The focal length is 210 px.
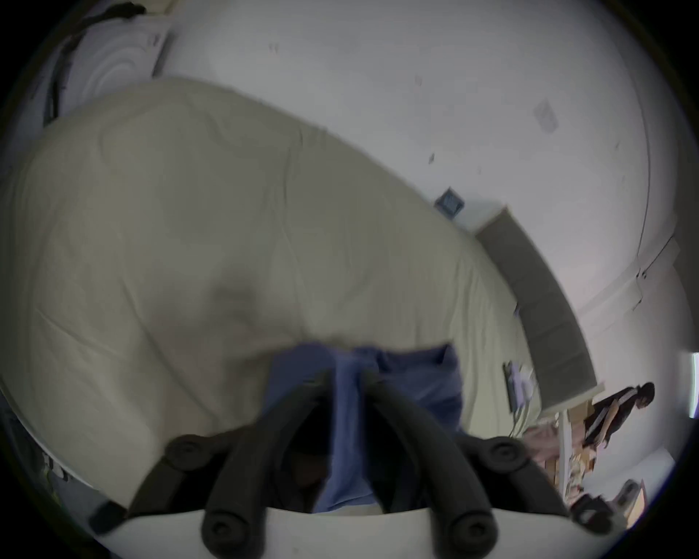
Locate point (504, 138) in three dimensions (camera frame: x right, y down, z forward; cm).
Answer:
(86.8, -79.8, 76.0)

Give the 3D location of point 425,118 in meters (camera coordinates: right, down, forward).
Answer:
(0.366, -0.787, 0.757)

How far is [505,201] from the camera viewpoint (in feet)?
3.07

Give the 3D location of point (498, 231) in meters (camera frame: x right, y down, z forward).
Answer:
(0.823, -0.271, 0.933)

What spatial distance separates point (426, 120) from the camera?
76.9cm

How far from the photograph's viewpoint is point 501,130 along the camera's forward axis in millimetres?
724

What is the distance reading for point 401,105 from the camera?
71.6 centimetres

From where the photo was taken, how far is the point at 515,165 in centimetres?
88.1

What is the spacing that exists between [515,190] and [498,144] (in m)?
0.29

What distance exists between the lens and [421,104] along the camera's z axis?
703 mm

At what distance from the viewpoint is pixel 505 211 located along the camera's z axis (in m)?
0.93

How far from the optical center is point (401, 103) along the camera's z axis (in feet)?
2.32

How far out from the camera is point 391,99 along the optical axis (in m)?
0.69
